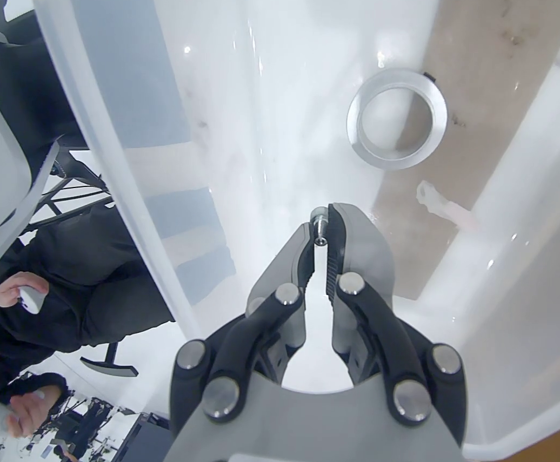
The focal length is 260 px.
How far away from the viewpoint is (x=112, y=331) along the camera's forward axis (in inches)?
33.28

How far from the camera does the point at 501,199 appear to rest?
14.0 cm

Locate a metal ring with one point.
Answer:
(397, 126)

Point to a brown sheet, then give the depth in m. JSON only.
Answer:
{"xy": [499, 57], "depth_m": 0.103}

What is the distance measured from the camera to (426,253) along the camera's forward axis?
0.592 ft

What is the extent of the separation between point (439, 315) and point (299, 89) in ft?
0.70

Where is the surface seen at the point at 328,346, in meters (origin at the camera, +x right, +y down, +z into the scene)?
(0.059, 0.134, 0.300)

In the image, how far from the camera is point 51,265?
0.75 m

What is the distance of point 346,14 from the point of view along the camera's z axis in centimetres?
11.4

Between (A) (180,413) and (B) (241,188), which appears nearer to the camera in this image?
(A) (180,413)

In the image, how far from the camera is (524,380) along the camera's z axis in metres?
0.13

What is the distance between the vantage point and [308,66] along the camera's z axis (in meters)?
0.13

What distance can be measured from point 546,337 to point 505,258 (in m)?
0.06

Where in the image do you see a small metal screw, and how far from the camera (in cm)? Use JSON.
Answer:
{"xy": [319, 221], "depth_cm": 12.3}

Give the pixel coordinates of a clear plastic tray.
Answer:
(121, 165)

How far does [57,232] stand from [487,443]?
3.070 ft

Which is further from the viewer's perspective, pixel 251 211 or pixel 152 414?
pixel 152 414

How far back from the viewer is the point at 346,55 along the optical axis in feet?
0.41

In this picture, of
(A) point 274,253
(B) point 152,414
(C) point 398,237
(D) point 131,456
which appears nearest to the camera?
(C) point 398,237

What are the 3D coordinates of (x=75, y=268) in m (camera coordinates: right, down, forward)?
(-0.563, 0.104, 0.763)

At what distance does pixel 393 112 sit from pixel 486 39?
50 mm
